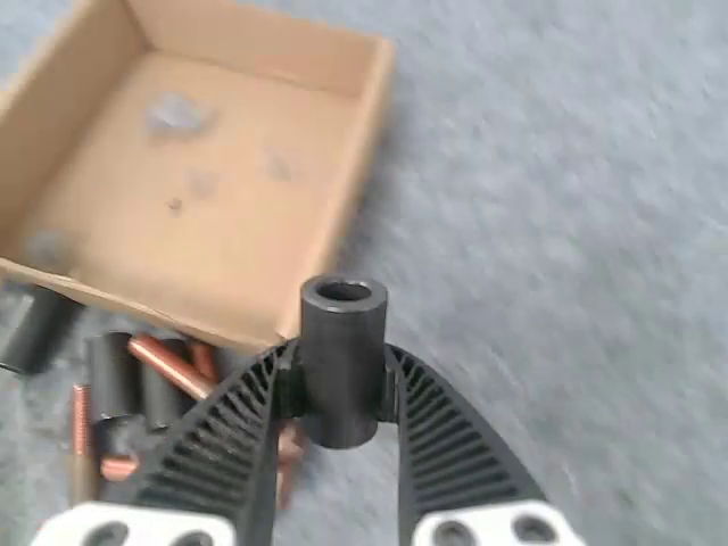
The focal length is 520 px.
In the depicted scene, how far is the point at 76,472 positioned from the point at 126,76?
0.222 m

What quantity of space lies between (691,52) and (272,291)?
0.303m

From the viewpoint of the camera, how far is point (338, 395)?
0.360ft

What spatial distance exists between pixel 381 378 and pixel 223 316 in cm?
14.4

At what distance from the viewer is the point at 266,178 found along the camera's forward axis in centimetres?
27.3

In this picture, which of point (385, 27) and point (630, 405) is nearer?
point (630, 405)

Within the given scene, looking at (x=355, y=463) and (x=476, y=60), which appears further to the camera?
(x=476, y=60)

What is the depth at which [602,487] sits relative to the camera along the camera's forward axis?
19.7 cm

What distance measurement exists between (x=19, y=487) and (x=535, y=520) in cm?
21.4

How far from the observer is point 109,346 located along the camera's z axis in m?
0.216

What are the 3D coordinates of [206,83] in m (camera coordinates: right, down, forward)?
(-0.091, -0.110, 0.306)

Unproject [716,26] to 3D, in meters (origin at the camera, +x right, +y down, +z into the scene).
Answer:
(0.232, -0.158, 0.332)

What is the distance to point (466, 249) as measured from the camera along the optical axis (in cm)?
25.2

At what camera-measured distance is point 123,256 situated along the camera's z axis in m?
0.257

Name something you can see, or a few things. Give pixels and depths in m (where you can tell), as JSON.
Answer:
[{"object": "cardboard box", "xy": [370, 101]}, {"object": "black sleeve", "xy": [340, 352], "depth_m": 0.106}]

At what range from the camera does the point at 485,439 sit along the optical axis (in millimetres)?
90

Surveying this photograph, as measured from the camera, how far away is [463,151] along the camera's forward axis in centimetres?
28.2
